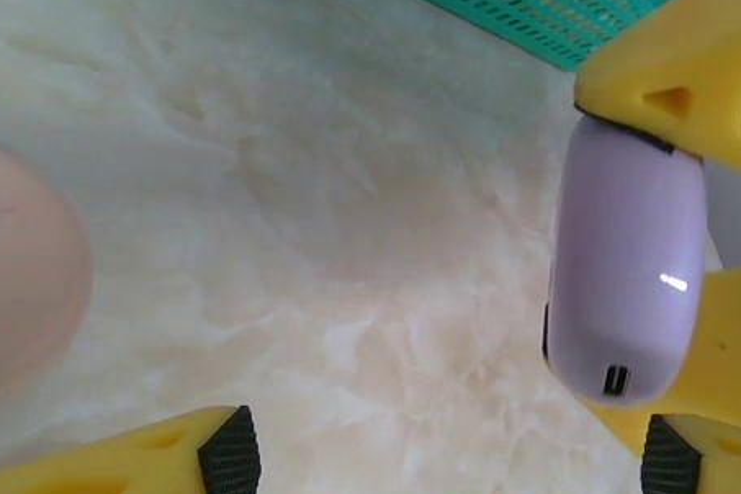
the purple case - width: 2.0 cm
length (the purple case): 3.8 cm
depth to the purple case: 8.5 cm
